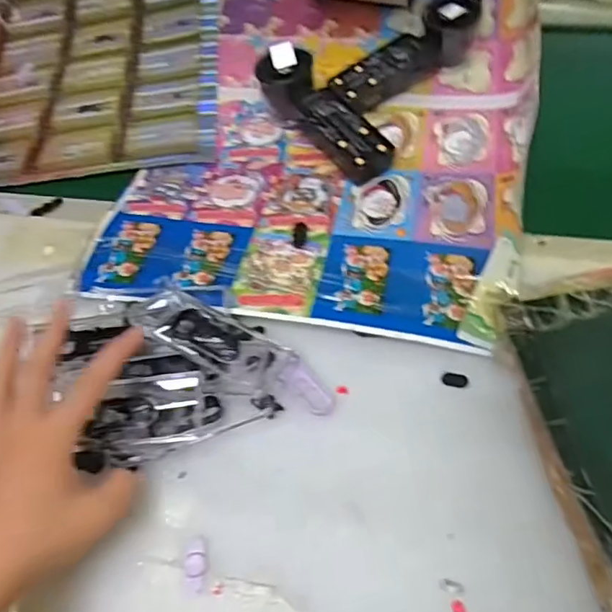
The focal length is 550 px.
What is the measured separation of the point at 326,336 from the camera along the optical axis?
40.1 cm

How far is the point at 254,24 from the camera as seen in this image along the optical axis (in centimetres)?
65.9

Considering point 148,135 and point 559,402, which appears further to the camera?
point 148,135

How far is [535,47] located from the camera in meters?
0.539

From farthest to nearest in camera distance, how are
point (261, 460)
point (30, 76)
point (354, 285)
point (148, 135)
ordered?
point (30, 76) → point (148, 135) → point (354, 285) → point (261, 460)

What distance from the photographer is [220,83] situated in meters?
0.618

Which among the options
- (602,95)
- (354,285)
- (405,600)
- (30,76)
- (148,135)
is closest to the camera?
(405,600)

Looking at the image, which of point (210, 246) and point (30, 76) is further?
point (30, 76)

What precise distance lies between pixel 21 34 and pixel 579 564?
0.822 metres

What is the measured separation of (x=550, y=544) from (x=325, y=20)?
590mm

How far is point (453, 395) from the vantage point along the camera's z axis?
37.6cm

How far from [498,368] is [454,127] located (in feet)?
0.881

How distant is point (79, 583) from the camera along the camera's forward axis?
0.326m

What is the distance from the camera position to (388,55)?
0.558 metres

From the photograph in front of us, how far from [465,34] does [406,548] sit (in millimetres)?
482

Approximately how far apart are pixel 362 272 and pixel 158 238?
0.585 feet

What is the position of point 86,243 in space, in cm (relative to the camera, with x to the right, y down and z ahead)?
(-19.0, -5.5, 48.0)

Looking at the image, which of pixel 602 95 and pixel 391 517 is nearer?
pixel 391 517

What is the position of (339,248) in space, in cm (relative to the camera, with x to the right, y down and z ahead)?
(2.8, -4.7, 44.9)

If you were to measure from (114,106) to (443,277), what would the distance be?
1.370 feet

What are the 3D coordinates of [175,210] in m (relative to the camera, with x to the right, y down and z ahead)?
(-0.118, -0.086, 0.501)

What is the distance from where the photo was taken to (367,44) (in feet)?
2.013

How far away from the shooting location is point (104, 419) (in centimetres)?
36.0
